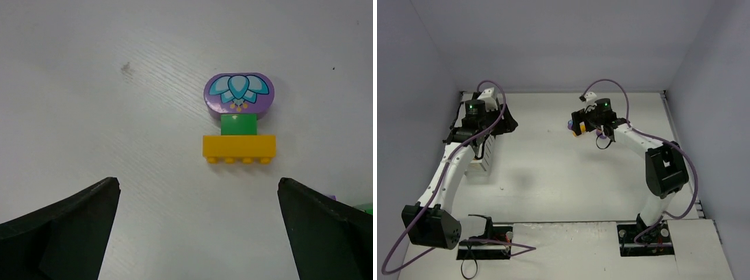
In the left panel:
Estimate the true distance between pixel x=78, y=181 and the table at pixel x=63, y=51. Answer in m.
0.150 m
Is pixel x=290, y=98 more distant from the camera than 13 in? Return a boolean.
false
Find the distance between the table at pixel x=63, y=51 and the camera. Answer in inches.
12.3 in
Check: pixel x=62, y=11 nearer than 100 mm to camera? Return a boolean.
false
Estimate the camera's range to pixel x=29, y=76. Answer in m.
0.314 m
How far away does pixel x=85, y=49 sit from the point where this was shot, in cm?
30.7 cm
